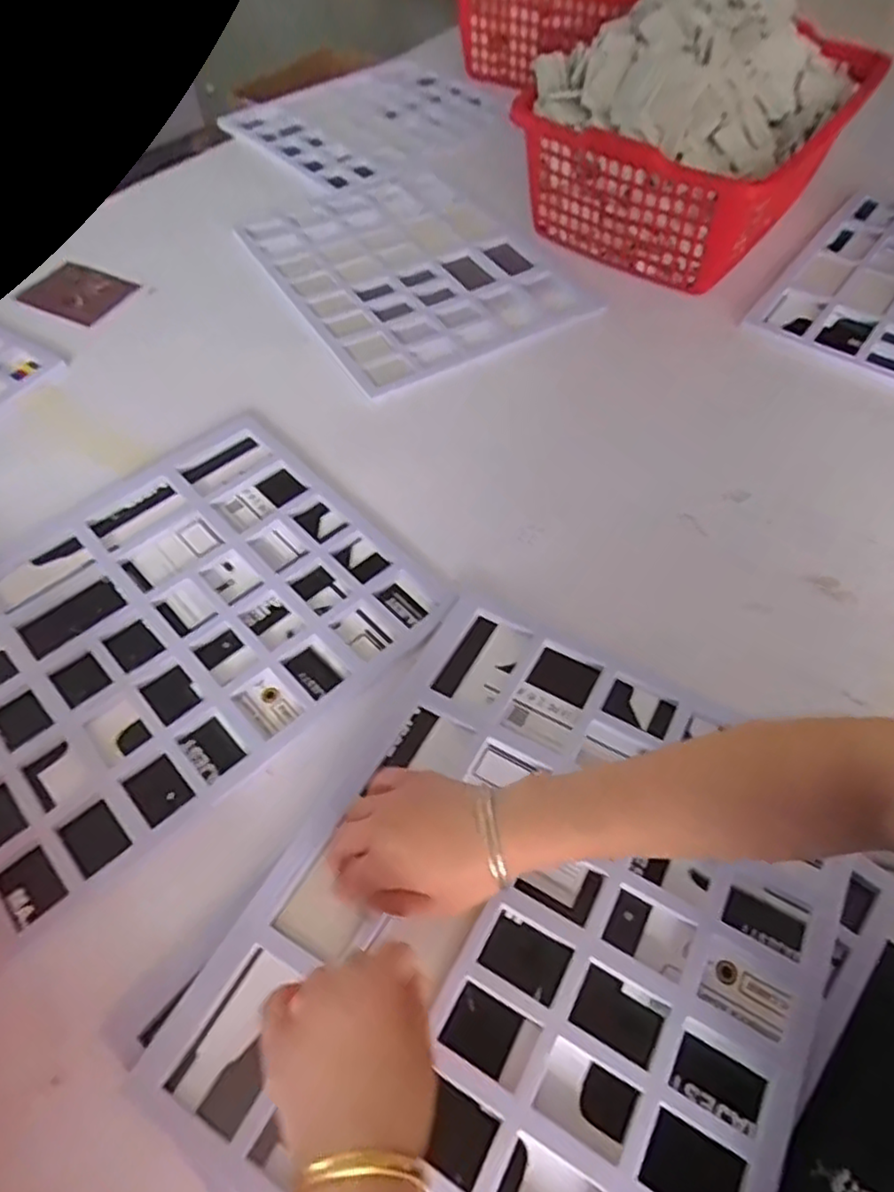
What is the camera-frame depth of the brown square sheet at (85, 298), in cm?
88.0
